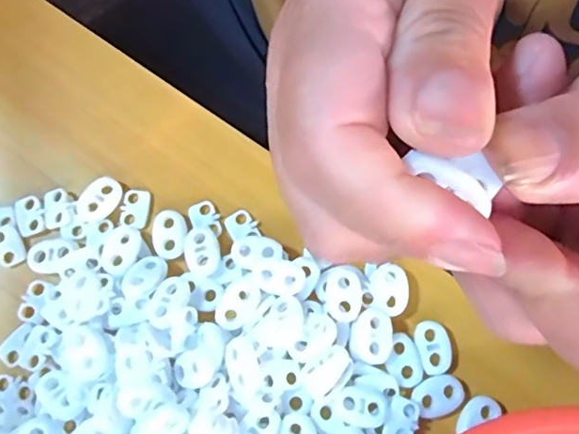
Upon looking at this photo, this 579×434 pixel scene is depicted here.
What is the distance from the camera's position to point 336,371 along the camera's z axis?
0.23m

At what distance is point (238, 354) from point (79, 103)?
0.15 meters

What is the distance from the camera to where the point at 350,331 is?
23.6cm

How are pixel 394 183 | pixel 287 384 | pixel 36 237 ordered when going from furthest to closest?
pixel 36 237 → pixel 287 384 → pixel 394 183

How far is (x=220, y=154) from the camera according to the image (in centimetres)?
26.2

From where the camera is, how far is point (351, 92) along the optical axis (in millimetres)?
103

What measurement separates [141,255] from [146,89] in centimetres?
8.4

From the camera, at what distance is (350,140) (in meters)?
0.10

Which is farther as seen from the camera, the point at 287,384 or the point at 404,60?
the point at 287,384

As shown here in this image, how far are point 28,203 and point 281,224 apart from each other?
0.386ft

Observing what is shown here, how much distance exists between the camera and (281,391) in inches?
8.91

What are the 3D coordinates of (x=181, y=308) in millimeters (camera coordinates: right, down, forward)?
(-45, 38, 231)

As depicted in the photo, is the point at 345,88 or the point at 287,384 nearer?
the point at 345,88

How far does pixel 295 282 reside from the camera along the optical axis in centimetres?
23.5

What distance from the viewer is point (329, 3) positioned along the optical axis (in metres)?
0.11

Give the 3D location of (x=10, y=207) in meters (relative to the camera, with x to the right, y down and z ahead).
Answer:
(-0.129, -0.005, 0.255)

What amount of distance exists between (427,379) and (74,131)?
7.91 inches

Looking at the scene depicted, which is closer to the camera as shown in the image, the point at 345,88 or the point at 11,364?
the point at 345,88

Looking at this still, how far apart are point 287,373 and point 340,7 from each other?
161 mm

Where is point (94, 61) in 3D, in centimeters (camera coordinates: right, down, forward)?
(-9.9, -7.9, 27.4)

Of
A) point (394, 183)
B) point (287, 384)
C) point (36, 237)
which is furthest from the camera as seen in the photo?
point (36, 237)

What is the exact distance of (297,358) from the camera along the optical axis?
231 millimetres

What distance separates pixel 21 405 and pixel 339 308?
0.455ft
